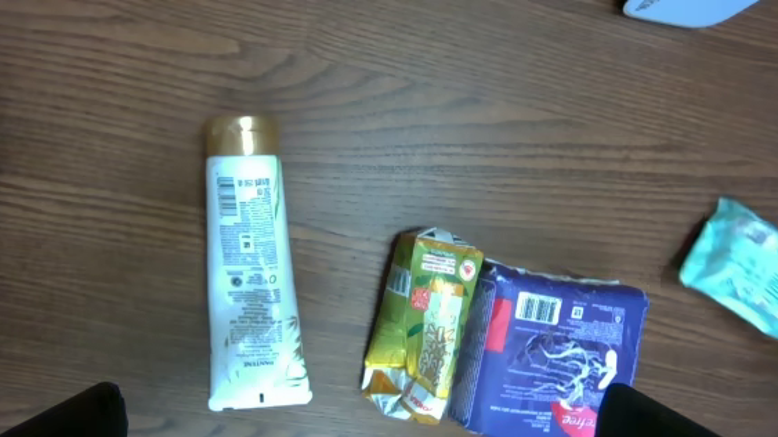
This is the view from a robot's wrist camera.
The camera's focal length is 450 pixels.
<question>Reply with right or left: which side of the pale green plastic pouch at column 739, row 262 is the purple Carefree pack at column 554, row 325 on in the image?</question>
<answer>Left</answer>
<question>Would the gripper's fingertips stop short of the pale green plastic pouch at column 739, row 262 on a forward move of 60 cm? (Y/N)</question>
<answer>N</answer>
